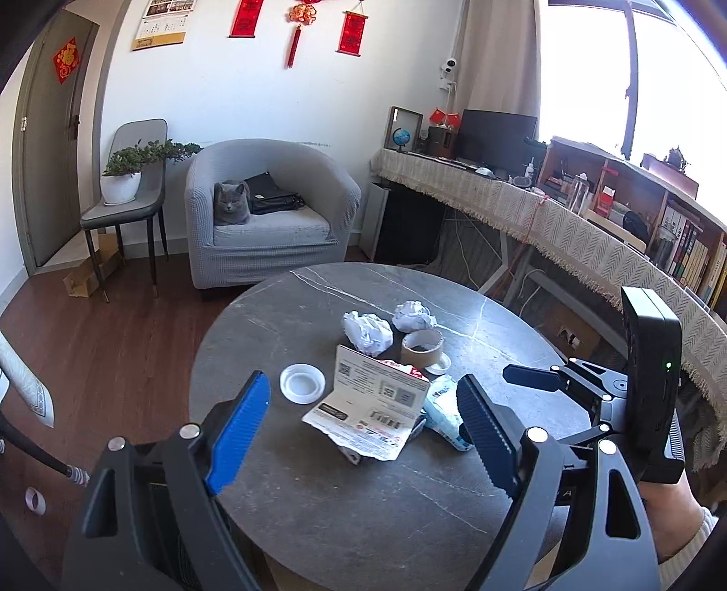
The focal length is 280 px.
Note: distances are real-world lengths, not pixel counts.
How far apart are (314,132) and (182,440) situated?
5.568 ft

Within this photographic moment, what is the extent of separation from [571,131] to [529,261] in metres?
0.711

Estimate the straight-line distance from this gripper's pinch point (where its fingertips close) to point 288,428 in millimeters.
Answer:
119

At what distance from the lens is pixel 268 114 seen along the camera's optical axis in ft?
4.033

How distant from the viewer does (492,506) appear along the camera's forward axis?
0.164 m

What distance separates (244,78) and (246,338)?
5.014 feet

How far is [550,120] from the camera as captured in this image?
0.931m

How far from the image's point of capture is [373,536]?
0.463 feet

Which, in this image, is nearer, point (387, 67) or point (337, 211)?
point (337, 211)

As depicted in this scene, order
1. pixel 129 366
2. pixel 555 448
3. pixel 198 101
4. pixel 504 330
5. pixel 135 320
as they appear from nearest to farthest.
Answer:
pixel 555 448, pixel 504 330, pixel 129 366, pixel 135 320, pixel 198 101

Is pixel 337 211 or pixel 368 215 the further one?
pixel 368 215

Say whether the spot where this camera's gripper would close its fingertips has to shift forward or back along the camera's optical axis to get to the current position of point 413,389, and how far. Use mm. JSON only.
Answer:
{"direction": "forward", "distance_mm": 59}

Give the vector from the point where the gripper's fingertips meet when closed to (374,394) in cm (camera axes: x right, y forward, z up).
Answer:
(1.1, 7.9, -3.8)

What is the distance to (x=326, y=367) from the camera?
0.273 m

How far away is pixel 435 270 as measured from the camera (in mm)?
1758

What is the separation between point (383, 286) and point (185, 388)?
2.419ft

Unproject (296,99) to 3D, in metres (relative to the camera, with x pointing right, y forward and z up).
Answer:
(-0.362, 1.239, 1.128)

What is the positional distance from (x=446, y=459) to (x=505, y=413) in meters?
0.156

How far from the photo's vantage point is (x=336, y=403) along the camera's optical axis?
0.709ft

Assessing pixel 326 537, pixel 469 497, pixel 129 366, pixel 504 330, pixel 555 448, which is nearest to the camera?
pixel 555 448

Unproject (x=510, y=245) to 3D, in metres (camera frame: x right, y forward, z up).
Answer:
(0.690, 1.139, 0.255)

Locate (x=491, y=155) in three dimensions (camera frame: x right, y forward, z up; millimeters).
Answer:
(745, 1315, 834)

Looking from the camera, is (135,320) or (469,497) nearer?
(469,497)

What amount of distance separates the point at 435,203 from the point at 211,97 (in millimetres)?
1499

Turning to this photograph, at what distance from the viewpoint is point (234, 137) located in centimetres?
122.5

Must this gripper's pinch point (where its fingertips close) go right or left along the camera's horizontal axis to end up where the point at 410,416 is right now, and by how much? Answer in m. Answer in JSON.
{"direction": "right", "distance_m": 0.039}

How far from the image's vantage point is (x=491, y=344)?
357 mm
